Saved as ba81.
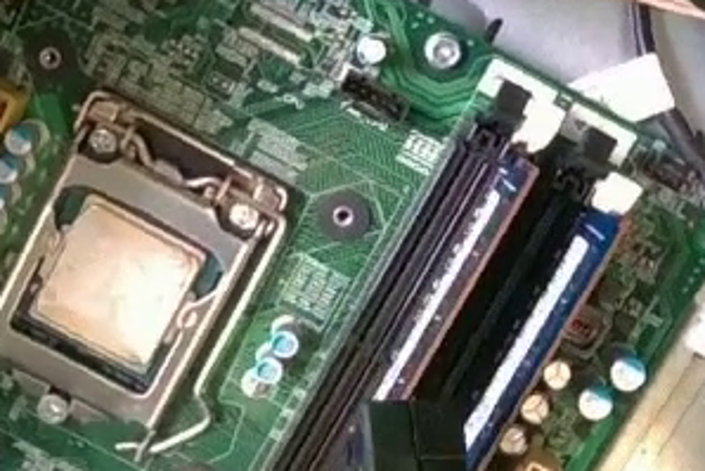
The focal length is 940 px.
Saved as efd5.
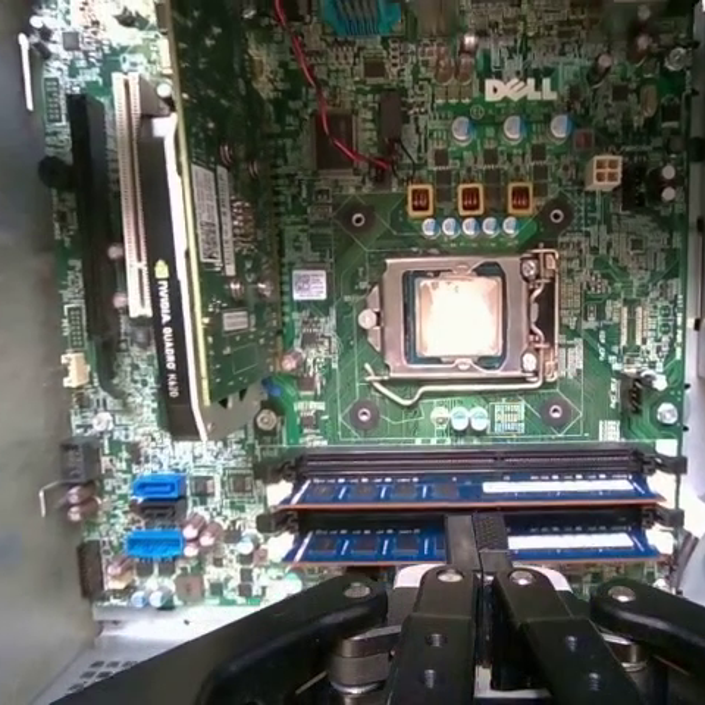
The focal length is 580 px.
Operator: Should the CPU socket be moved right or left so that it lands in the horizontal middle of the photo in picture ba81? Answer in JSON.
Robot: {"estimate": "right"}
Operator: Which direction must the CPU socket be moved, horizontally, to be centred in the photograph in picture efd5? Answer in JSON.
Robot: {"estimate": "left"}
